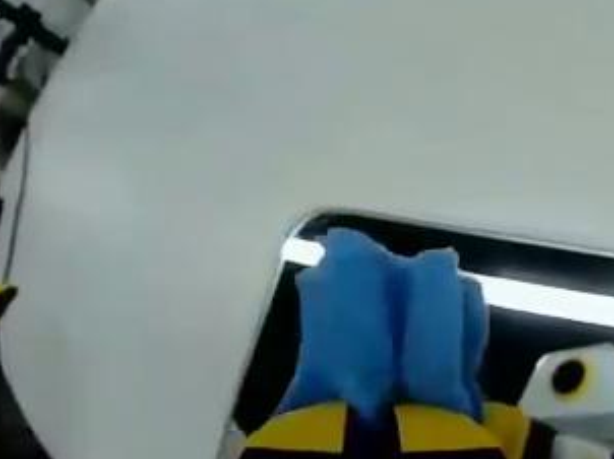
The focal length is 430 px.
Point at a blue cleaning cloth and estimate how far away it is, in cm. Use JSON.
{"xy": [393, 325], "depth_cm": 11.3}
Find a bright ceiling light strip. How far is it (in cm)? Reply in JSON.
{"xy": [519, 295], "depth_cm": 12.5}
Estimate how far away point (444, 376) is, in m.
0.104
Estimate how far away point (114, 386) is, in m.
0.209
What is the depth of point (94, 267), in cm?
26.2
